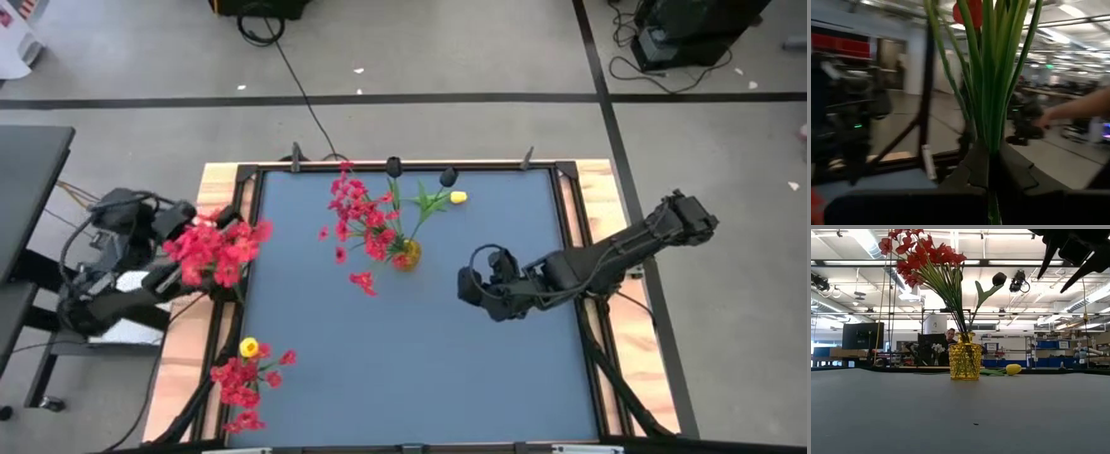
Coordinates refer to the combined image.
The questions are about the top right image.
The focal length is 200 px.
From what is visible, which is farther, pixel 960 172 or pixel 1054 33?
pixel 1054 33

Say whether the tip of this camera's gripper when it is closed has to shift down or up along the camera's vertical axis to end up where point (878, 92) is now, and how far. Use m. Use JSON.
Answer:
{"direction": "up", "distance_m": 0.068}

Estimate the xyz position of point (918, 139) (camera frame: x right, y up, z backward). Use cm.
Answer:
(-18.3, -11.8, -91.2)

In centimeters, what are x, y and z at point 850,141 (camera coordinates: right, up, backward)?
(-24.0, -6.4, -45.6)

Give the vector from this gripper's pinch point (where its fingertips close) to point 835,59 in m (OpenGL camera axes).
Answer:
(-0.398, 0.183, -0.533)

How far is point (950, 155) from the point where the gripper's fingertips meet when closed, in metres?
0.968

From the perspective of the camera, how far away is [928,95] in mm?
846

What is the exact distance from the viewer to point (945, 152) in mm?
1086

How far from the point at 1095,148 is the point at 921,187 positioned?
4537mm

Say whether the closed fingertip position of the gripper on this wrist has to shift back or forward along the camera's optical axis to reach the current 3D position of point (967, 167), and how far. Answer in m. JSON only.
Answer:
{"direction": "back", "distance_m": 0.036}

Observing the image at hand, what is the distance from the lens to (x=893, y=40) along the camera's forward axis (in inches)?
198.42

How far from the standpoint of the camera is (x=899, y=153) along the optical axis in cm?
100.5

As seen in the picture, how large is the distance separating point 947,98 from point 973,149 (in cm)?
612.1

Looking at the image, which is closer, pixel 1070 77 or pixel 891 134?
pixel 891 134

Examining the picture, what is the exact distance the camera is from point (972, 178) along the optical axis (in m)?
0.063

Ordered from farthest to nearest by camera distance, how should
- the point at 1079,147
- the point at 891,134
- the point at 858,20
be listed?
the point at 858,20 > the point at 1079,147 > the point at 891,134

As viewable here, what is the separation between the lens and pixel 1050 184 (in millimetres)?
58

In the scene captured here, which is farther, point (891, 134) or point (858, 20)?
point (858, 20)

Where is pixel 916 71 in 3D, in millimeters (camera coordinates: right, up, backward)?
(-1152, 1077, -5445)

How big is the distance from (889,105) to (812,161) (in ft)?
1.398

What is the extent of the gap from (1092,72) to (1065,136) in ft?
5.402

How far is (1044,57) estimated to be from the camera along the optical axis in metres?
4.923

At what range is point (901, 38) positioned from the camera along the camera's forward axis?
202.58 inches

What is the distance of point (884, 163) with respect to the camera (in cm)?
88.6

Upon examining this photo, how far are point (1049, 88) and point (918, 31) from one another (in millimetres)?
3626

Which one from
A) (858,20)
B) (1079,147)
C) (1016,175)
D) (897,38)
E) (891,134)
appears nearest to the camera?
(1016,175)

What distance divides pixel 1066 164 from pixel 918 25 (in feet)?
15.245
